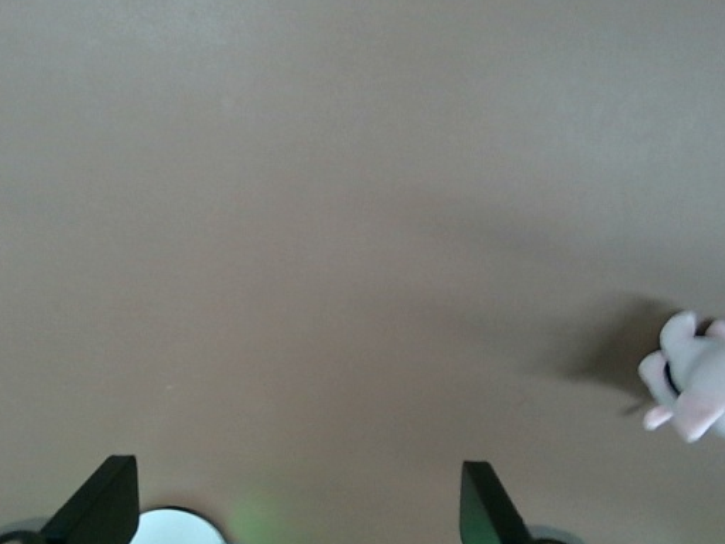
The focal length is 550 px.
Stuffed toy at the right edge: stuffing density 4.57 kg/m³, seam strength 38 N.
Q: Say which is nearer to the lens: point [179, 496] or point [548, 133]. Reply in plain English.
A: Point [548, 133] is in front.
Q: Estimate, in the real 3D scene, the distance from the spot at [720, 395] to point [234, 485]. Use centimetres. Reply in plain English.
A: Close to 54.9 centimeters.
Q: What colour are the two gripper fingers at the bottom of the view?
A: The gripper fingers are black, with a dark greenish tint.
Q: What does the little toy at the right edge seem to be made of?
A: It seems to be made of soft, plush fabric.
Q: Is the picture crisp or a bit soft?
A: A bit soft
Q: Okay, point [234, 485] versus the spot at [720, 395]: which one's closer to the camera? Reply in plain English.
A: It's the spot at [720, 395].
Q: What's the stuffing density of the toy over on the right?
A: 4.57 kg/m³
